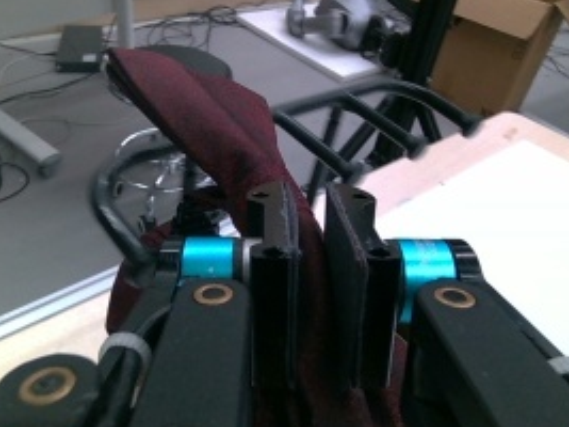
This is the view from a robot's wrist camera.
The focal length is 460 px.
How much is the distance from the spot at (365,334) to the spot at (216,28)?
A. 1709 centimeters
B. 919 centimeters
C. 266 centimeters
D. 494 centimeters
C
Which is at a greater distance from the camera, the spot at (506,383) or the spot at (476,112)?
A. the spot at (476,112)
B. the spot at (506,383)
A
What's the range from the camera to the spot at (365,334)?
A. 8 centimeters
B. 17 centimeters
A
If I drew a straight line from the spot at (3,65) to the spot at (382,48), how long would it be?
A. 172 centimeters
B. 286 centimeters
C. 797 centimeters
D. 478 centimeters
A
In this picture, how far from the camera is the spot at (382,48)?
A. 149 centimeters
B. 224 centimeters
B
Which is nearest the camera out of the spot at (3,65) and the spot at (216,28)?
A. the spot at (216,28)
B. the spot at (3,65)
B
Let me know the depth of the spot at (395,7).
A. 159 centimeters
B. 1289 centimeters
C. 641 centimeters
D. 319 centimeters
D
